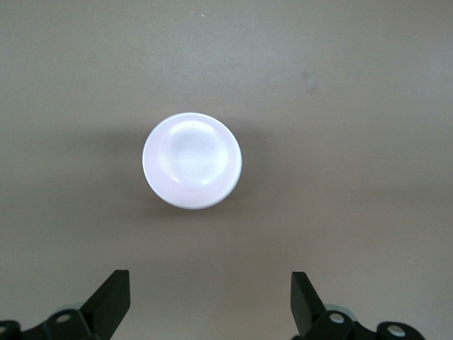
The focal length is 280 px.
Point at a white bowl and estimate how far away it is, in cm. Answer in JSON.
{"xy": [192, 159], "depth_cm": 38.1}
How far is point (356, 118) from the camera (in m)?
0.39
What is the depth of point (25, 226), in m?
0.39
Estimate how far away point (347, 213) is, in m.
0.43
